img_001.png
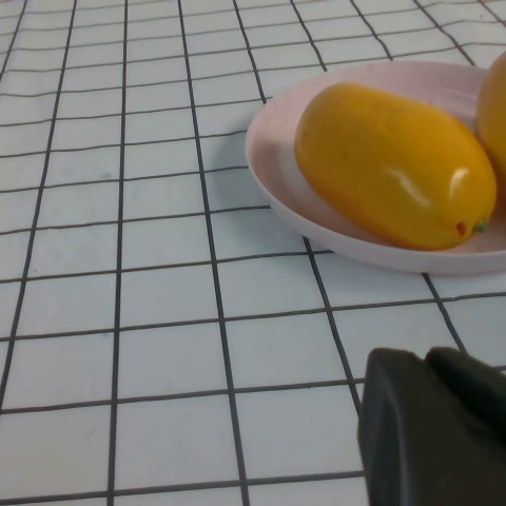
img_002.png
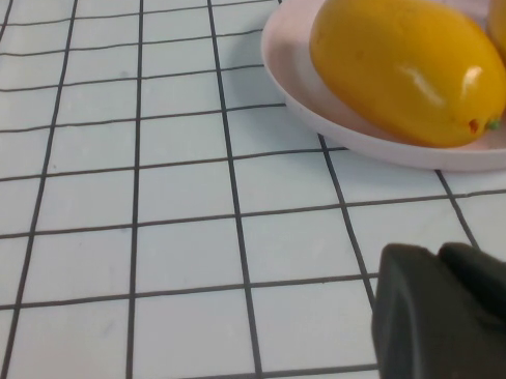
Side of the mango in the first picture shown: right.
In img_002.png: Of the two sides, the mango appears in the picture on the right.
